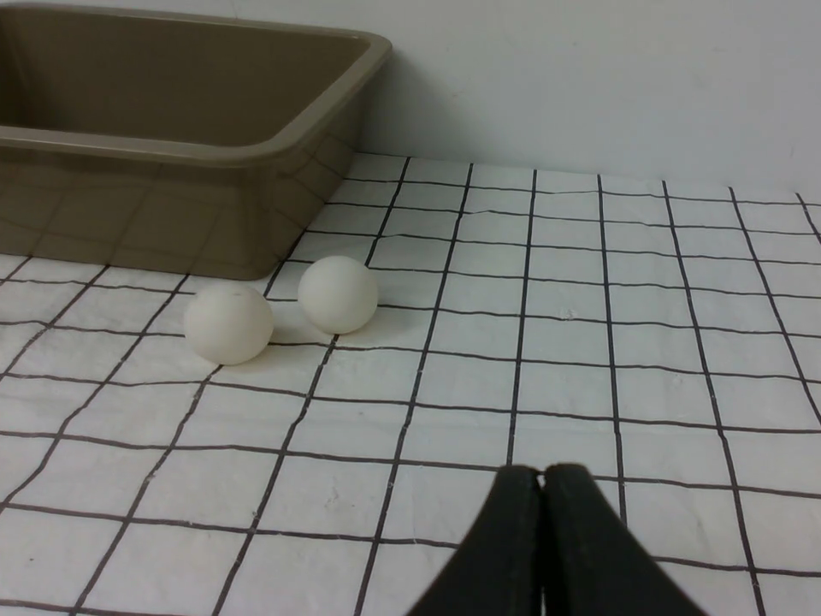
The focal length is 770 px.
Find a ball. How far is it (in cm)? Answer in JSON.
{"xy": [228, 313], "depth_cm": 36.2}
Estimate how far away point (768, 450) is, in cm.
34.5
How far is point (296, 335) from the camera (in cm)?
40.0
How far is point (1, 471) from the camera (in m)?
0.313
